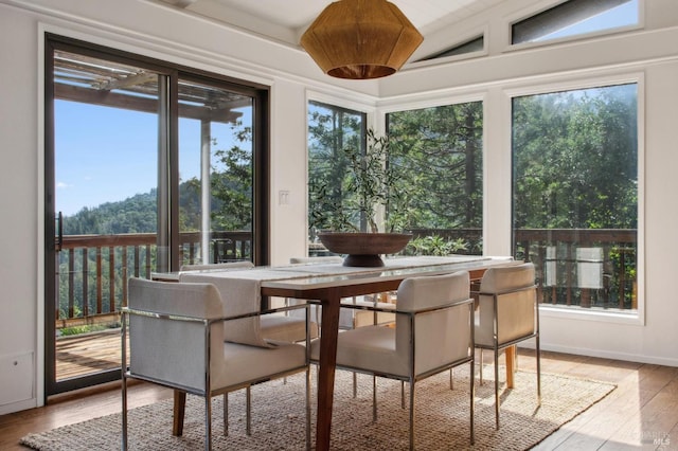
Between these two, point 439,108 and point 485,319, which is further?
point 439,108

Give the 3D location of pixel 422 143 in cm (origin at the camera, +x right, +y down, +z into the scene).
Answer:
(82, -81, 603)

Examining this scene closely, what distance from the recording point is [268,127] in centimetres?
509

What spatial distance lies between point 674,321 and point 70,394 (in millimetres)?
4237

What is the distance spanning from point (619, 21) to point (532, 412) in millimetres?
3232

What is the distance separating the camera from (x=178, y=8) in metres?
4.28

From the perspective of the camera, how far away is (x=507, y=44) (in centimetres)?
537

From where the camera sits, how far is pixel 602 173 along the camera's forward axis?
16.2 ft

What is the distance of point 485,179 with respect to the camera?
5.54m

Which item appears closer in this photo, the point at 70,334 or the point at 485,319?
the point at 485,319

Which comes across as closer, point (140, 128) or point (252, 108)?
point (140, 128)

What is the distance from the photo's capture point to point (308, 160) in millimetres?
5582

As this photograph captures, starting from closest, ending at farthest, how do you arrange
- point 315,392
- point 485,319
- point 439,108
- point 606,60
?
point 485,319 < point 315,392 < point 606,60 < point 439,108

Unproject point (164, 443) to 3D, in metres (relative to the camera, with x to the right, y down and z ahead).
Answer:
(-0.81, 1.01, 2.85)

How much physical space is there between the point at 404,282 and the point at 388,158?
151 inches

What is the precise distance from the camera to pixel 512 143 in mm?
5410

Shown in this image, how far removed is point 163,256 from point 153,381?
1916 millimetres

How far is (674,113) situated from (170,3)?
376cm

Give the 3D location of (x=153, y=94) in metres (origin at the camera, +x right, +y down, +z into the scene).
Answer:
(-1.29, -0.90, 4.23)

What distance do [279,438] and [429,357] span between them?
2.86 ft

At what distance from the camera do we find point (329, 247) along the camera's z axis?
3273 millimetres

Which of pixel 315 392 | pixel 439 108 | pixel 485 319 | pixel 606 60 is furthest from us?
pixel 439 108

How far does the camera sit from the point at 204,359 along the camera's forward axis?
2221 millimetres
